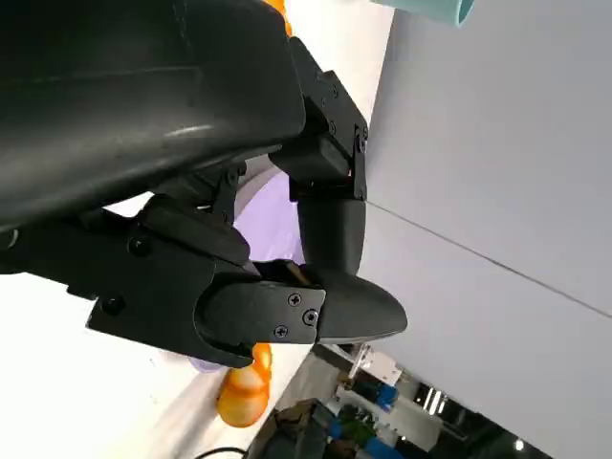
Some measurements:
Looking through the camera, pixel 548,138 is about 44.8 cm away.
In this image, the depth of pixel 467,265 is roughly 61.0 cm.
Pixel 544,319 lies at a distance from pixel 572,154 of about 27.8 cm.
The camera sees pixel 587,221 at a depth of 47.7 cm.
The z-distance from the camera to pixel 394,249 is 68.0 cm.
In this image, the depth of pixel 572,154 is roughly 44.4 cm.
